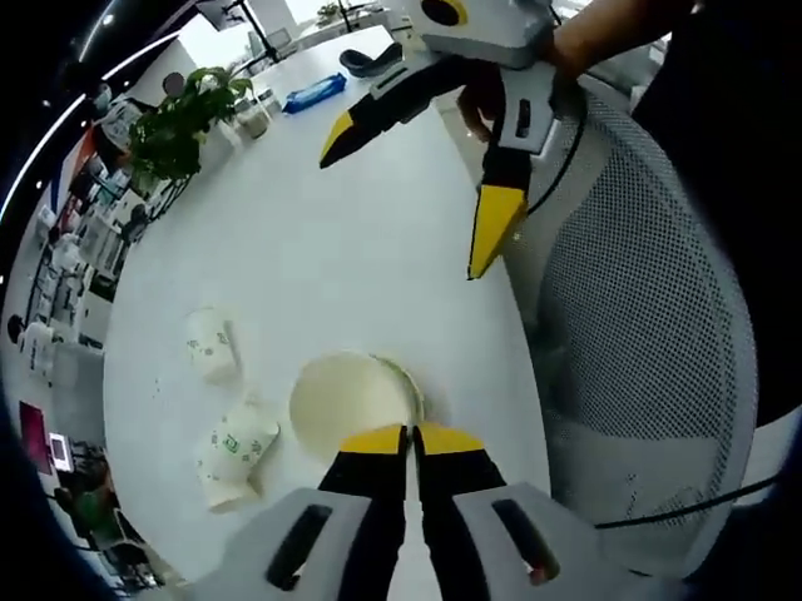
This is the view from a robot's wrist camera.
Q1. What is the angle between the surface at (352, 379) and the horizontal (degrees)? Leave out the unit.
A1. 10

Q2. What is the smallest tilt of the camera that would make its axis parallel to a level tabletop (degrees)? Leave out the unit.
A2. 66

